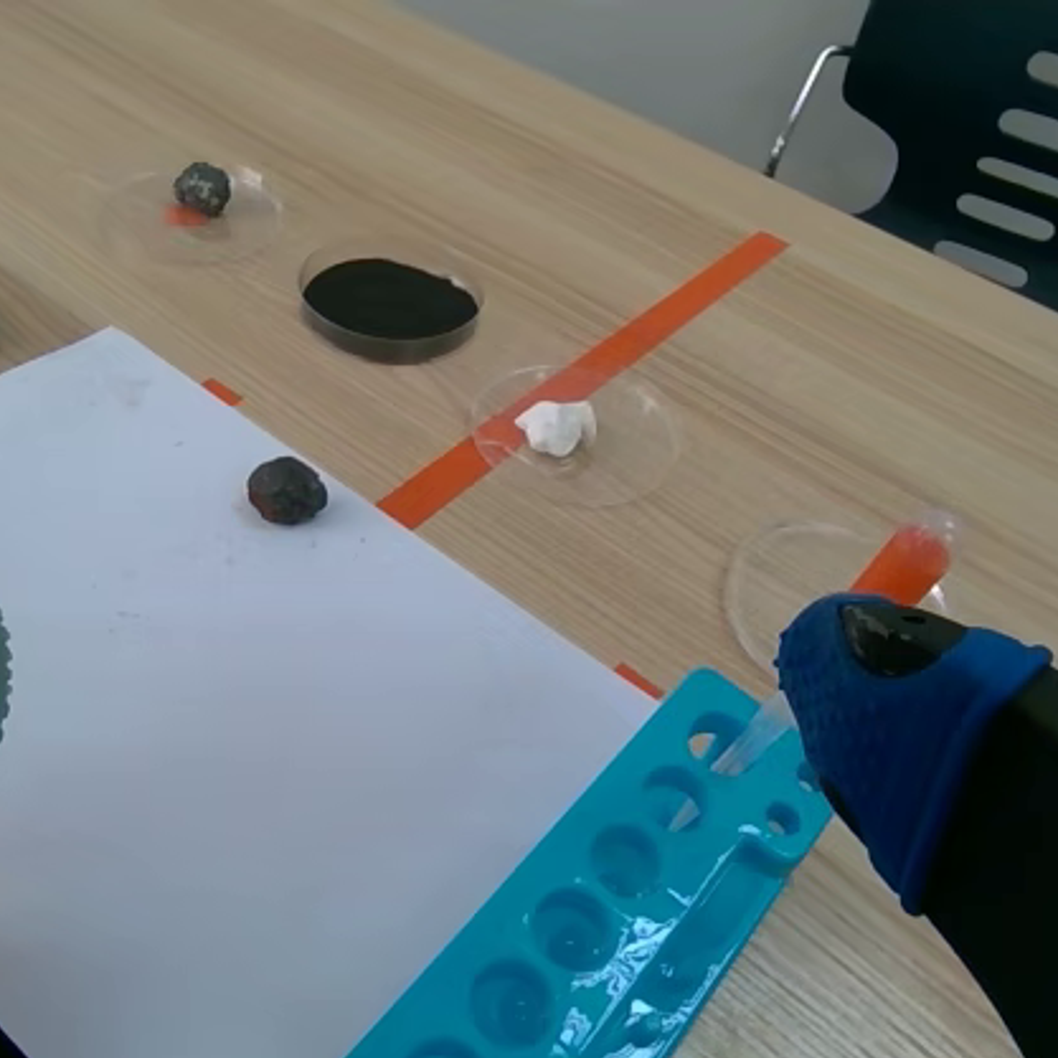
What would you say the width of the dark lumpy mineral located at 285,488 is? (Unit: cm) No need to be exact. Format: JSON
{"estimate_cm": 3}
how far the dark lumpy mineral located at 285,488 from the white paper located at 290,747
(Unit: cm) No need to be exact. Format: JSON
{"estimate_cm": 10}
